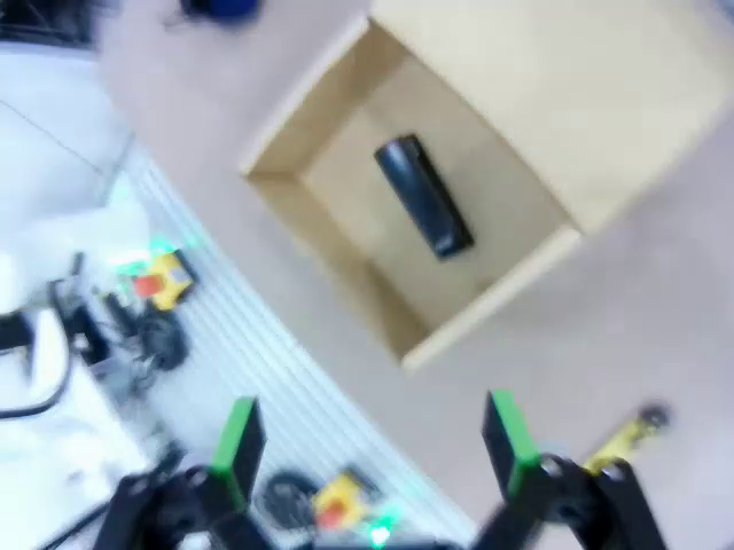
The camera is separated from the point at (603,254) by 0.328 m.
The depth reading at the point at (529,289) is 0.363 m.
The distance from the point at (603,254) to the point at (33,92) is 1.702 m.
